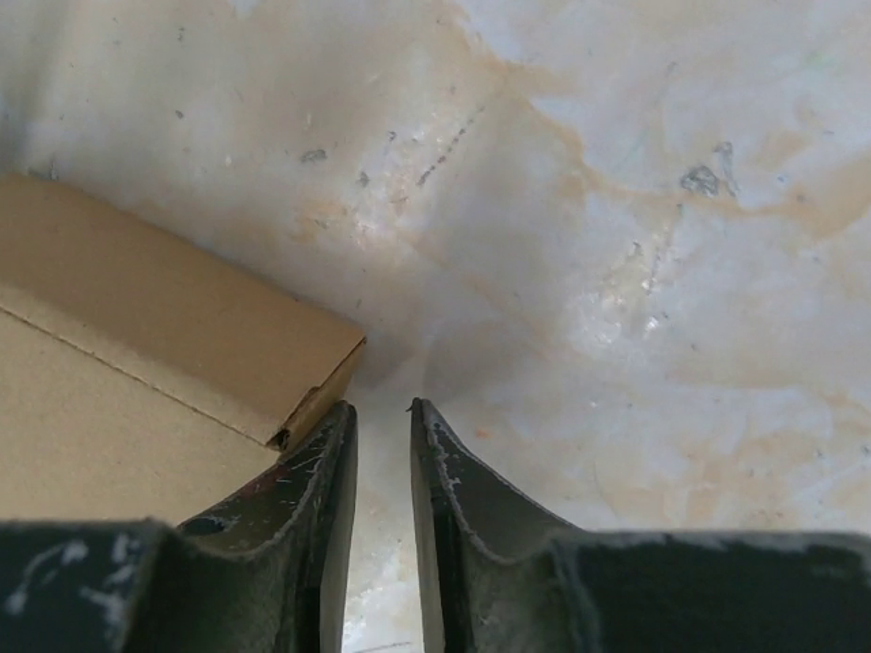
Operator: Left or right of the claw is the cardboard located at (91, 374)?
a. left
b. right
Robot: a. left
